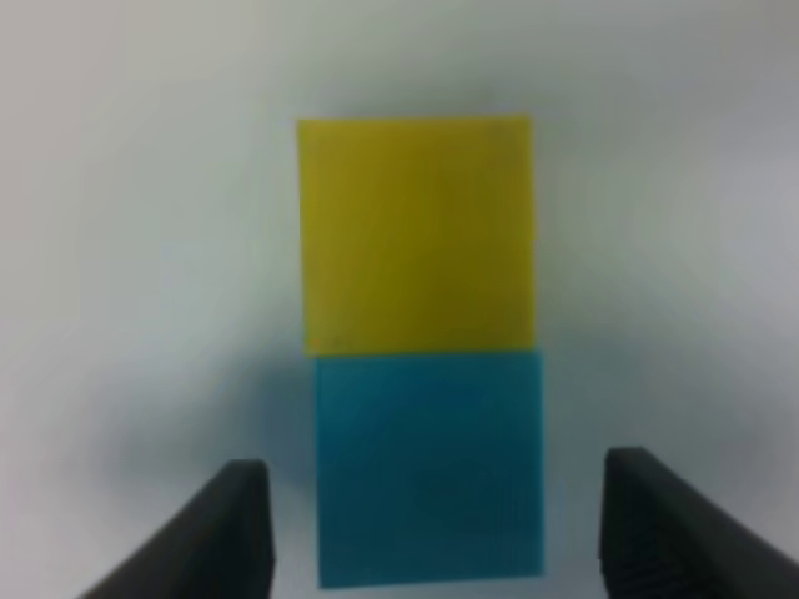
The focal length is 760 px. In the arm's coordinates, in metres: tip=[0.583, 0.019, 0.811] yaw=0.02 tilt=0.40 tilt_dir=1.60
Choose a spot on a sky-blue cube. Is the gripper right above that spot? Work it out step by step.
Sky-blue cube: pixel (430, 464)
Where the gripper would land: (416, 480)
Error right in the image ≈ 0.002 m
Error up in the image ≈ 0.003 m
Image right, in the arm's axes = (cos(yaw), sin(yaw)) = (cos(0.02), sin(0.02)) = (1.000, 0.020)
Image up, in the arm's axes = (-sin(yaw), cos(yaw)) = (-0.020, 1.000)
Move = error right × image right + error up × image up = 0.002 × (1.000, 0.020) + 0.003 × (-0.020, 1.000) = (0.002, 0.003) m
Target = tip + move = (0.583, 0.019) + (0.002, 0.003) = (0.585, 0.022) m
Distance to move = √(0.002² + 0.003²) = 0.004 m
Lined up (within 0.02 m)? 0.004 < 0.02, so yes
